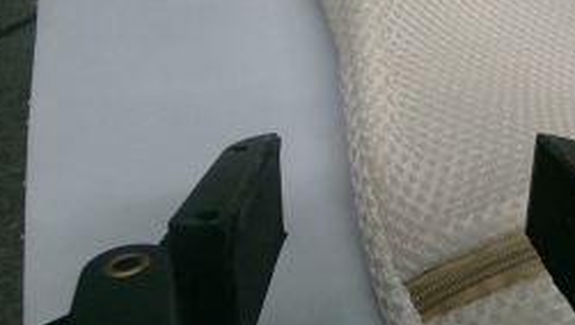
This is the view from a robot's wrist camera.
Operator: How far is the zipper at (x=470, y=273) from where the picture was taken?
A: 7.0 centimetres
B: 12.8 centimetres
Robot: B: 12.8 centimetres
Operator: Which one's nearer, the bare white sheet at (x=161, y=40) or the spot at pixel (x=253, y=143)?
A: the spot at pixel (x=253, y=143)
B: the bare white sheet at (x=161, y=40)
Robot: A: the spot at pixel (x=253, y=143)
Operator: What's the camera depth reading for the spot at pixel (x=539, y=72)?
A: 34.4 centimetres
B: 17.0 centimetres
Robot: B: 17.0 centimetres
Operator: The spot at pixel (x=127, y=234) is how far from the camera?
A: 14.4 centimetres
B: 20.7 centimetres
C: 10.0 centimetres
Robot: A: 14.4 centimetres
